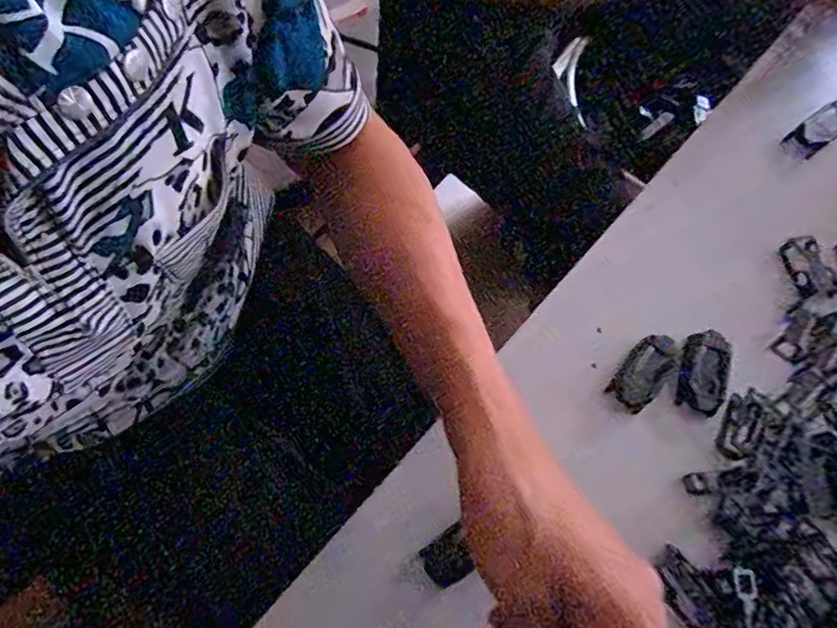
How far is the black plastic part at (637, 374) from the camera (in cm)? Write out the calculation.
Edges: (669, 337), (619, 405)
Actual span: about 5.0 cm
Span in pixels = sqrt((669 - 619)^2 + (405 - 337)^2) = 84 px
Focal length: about 550 px
Depth = focal length * actual span / span in pixels = 550 * 5.0 / 84 = 32.7 cm
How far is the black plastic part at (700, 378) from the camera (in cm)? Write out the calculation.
Edges: (711, 329), (698, 413)
Actual span: about 5.1 cm
Span in pixels = sqrt((711 - 698)^2 + (413 - 329)^2) = 85 px
Depth = focal length * actual span / span in pixels = 550 * 5.1 / 85 = 33.0 cm
